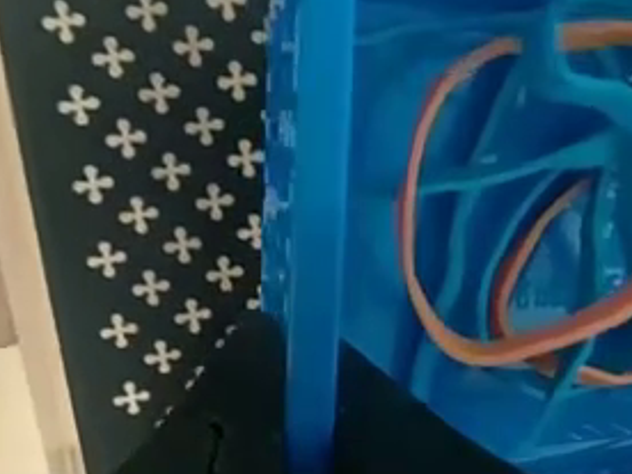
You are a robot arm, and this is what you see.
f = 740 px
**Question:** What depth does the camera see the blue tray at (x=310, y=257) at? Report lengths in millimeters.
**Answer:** 71 millimeters

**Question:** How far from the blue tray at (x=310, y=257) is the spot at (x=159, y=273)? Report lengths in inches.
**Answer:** 3.4 inches

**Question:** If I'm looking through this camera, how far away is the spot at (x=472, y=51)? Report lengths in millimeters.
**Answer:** 161 millimeters

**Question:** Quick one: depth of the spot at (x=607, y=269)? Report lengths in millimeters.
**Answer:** 178 millimeters

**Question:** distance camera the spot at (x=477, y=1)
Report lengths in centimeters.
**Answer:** 16.0 centimeters

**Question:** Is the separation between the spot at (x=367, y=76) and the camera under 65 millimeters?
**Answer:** no

